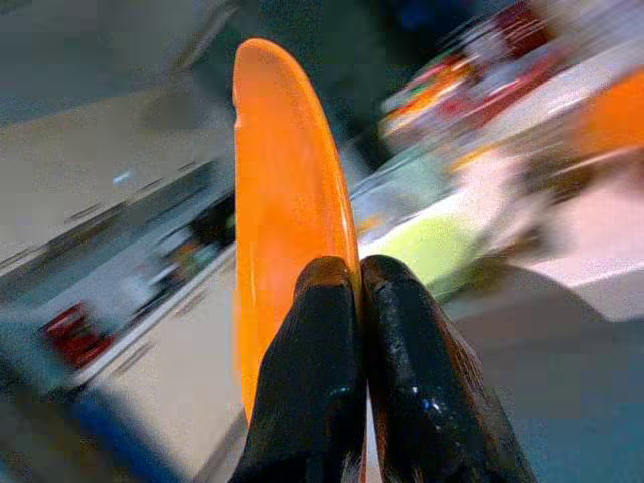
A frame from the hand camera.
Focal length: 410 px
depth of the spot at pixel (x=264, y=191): 20 centimetres
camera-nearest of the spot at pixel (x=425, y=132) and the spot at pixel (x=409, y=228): the spot at pixel (x=409, y=228)
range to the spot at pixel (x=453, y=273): 34 centimetres
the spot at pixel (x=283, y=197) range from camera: 18 centimetres
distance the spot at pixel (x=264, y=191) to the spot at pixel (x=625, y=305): 22 centimetres
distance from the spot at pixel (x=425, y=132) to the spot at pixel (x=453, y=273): 39 centimetres
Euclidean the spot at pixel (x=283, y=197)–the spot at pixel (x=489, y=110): 44 centimetres
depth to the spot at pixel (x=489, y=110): 52 centimetres
